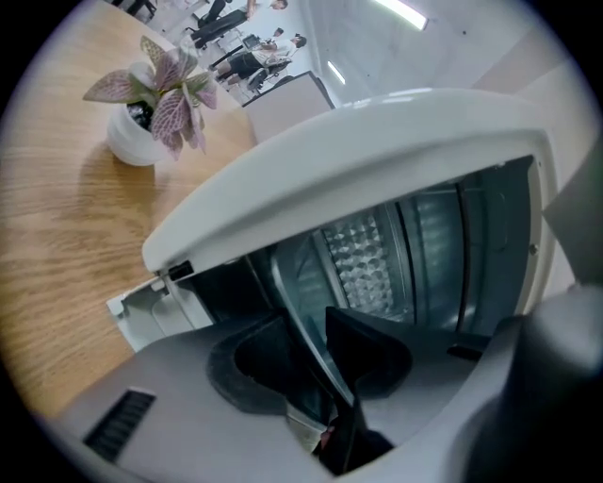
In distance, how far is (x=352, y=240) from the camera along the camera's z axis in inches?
11.11

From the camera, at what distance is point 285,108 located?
330 mm

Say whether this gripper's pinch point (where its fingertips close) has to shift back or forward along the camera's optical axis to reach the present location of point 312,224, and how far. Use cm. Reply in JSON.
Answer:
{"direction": "back", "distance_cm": 6.1}

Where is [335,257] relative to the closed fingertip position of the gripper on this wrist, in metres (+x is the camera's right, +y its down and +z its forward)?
(0.058, -0.017, 0.185)

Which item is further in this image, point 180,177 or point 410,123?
point 180,177

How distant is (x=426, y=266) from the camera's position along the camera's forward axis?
8.40 inches

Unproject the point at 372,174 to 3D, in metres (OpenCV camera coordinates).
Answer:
(0.018, -0.017, 0.033)

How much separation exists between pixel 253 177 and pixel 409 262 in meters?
0.28

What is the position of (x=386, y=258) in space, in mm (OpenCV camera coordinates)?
(174, 39, 278)

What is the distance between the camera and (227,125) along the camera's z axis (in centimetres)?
22.3

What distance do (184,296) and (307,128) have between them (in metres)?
0.10

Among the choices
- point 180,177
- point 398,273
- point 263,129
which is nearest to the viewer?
point 180,177

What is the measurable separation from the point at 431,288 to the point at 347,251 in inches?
7.53

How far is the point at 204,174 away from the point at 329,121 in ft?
0.60

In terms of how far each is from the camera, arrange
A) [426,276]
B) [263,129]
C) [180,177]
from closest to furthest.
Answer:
1. [180,177]
2. [426,276]
3. [263,129]

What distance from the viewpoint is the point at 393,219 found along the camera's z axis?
239 mm

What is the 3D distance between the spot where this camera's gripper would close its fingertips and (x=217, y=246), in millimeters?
90

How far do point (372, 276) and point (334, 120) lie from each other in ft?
1.04

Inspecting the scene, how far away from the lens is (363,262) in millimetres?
289

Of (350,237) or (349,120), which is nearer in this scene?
(349,120)

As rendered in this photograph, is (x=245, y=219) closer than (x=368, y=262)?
Yes

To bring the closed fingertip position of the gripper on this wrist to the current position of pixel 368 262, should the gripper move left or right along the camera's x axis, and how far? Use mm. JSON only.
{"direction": "right", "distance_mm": 129}

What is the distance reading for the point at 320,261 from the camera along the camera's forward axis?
0.25 m

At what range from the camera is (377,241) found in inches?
10.80

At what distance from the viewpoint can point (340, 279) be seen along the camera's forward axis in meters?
0.30

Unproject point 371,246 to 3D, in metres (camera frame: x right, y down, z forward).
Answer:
(0.138, 0.014, 0.279)

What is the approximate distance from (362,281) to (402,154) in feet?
1.01
